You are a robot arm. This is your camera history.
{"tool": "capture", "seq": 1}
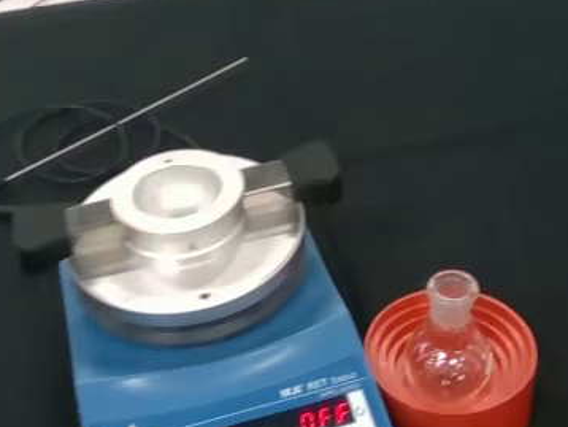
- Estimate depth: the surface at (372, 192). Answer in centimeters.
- 73.1cm
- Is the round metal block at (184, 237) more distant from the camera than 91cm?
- no
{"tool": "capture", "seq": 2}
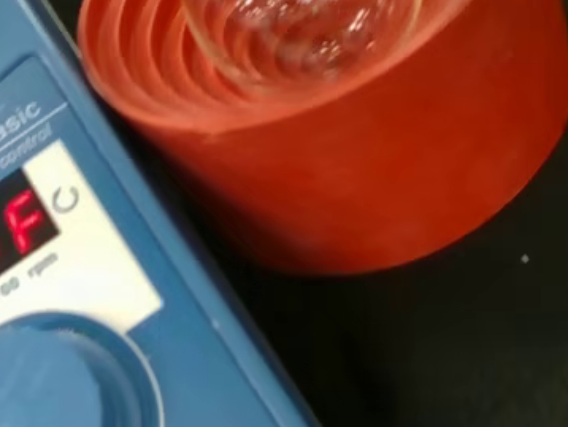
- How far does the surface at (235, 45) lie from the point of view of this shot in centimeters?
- 19.7cm
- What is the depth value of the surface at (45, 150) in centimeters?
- 17.6cm
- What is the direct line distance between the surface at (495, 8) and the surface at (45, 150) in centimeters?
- 8.3cm
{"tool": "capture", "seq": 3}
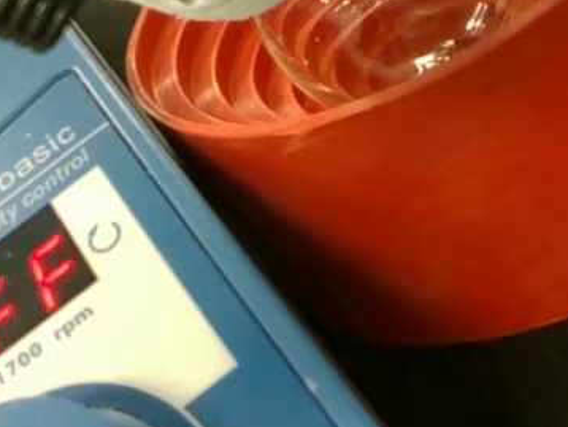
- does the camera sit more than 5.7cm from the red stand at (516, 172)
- yes
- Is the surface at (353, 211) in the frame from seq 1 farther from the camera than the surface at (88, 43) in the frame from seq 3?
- yes
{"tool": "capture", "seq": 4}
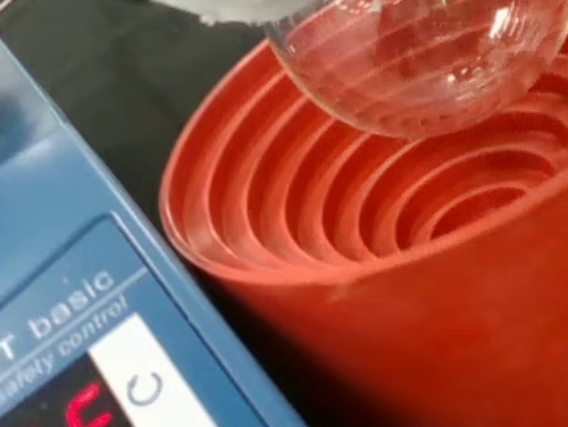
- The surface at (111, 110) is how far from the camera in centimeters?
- 34.1cm
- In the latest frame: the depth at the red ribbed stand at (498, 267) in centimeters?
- 12.0cm
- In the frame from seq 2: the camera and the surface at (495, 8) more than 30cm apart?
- no
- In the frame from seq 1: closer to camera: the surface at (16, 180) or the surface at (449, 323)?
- the surface at (449, 323)
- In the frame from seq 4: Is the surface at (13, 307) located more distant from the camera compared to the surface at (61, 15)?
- no
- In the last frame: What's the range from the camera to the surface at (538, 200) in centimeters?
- 11.6cm
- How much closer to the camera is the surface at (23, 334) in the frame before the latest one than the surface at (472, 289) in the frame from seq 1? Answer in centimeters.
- 38.3cm
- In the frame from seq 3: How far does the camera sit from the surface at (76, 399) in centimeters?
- 11.7cm
